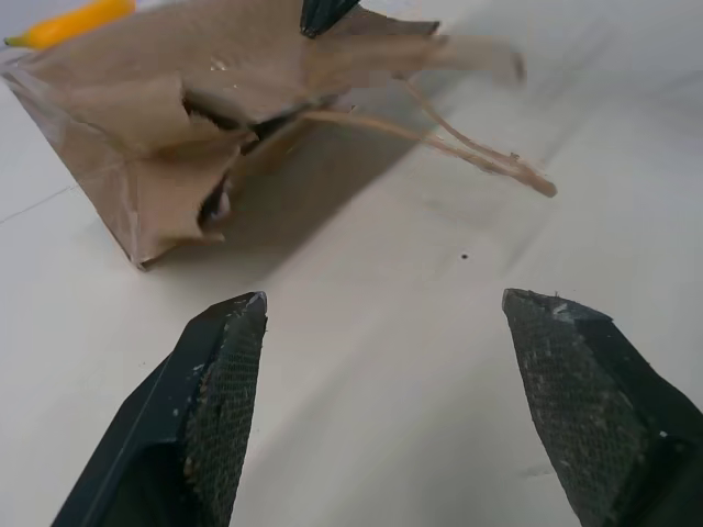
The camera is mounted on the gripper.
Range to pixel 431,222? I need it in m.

0.242 m

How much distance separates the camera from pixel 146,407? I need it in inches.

2.4 in

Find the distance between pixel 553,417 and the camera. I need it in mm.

80 mm

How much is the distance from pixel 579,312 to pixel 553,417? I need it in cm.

2.0 cm

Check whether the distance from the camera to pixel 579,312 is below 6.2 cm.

nope

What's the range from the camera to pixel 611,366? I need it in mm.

66 mm

